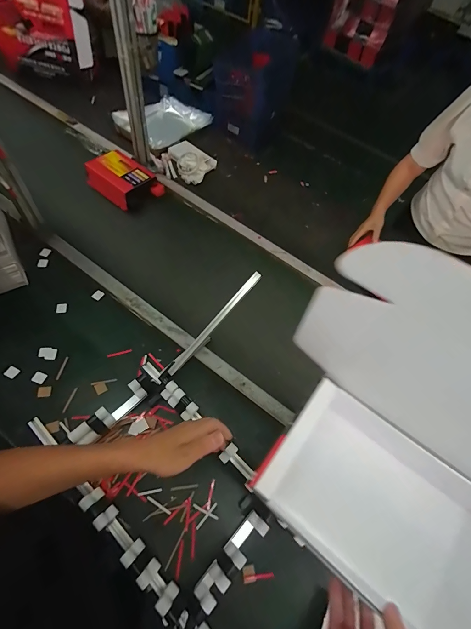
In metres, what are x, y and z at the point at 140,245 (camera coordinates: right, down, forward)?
(-0.288, -0.209, 0.901)

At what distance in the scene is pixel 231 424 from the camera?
72.9cm

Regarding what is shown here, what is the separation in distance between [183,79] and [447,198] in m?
2.055

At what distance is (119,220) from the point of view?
934 mm

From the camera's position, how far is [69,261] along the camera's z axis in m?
0.882

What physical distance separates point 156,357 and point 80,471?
0.414m

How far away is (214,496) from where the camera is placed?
650 millimetres

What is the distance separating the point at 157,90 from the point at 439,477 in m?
2.715

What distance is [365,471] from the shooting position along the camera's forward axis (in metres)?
0.465

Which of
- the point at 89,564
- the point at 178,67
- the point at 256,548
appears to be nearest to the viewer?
the point at 256,548

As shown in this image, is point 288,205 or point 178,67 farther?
point 178,67

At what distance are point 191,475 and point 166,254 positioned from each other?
0.635 m

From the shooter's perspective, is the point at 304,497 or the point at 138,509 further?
the point at 138,509

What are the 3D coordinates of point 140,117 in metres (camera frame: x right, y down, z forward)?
(-0.303, -0.626, 0.947)

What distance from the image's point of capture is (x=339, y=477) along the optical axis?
1.541 ft

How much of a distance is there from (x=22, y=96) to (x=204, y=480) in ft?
5.370

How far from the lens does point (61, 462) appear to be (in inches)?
14.85

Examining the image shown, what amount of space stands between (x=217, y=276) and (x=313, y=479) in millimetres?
699

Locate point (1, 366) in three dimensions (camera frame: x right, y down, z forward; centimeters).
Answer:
(-55.6, 12.2, 70.6)

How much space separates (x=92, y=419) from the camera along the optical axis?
2.053 ft

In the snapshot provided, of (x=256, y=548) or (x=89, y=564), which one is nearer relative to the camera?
(x=256, y=548)

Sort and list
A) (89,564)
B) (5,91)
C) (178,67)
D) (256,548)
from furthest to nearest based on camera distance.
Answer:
(178,67), (5,91), (89,564), (256,548)

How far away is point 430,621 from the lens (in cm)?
38.5
